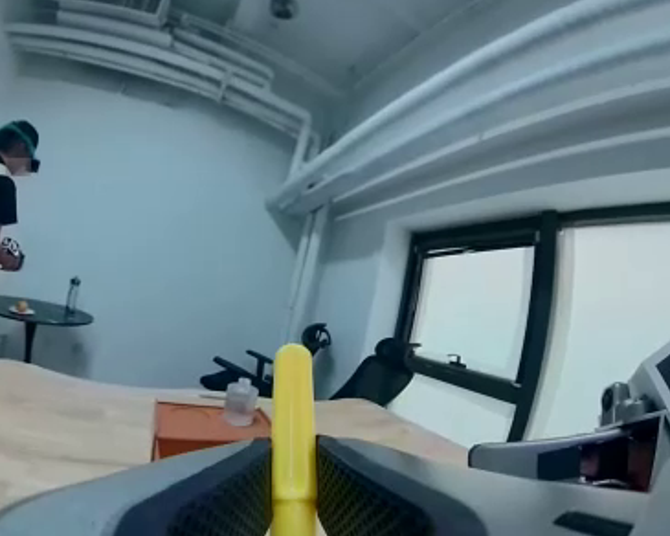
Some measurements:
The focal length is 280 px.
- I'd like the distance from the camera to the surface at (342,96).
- About 2.502 metres.
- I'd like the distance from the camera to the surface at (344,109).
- About 2.644 metres.
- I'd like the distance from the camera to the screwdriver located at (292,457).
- About 0.092 metres.
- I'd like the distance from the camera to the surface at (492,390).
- About 1.263 metres.
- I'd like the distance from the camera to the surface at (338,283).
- About 2.155 metres.
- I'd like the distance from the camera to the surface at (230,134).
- About 2.353 metres.
